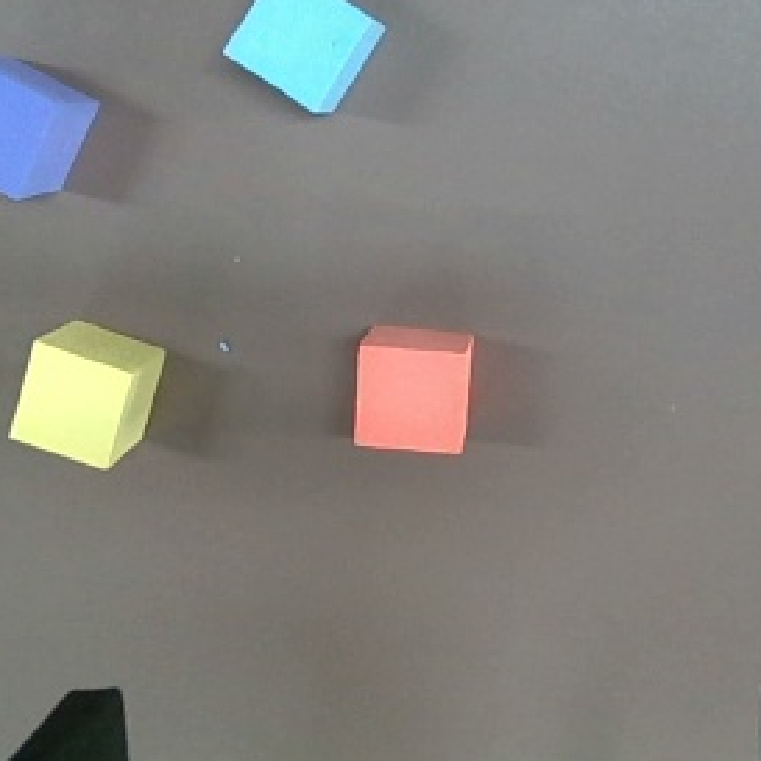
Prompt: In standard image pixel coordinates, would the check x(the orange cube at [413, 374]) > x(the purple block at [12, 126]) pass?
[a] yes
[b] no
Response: a

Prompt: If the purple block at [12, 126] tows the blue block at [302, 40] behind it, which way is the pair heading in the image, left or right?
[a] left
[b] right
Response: a

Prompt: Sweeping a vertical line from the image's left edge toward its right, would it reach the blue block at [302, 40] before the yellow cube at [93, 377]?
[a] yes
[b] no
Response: b

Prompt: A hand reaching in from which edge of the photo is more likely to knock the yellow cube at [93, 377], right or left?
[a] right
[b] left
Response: b

